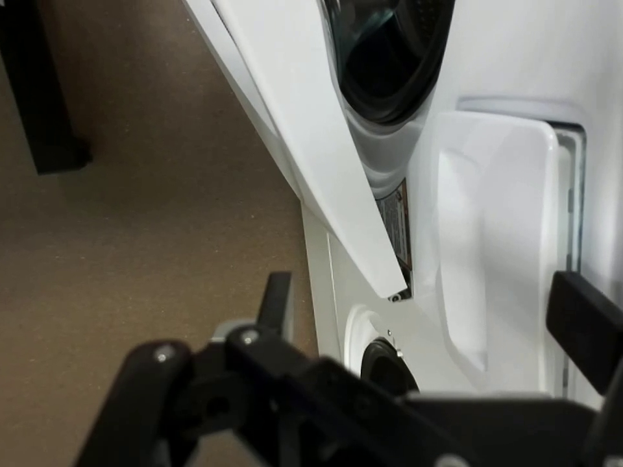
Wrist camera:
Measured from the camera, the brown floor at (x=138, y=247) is 0.94 m away.
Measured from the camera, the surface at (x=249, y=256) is 0.99 m away.
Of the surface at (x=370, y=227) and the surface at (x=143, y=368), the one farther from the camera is the surface at (x=370, y=227).
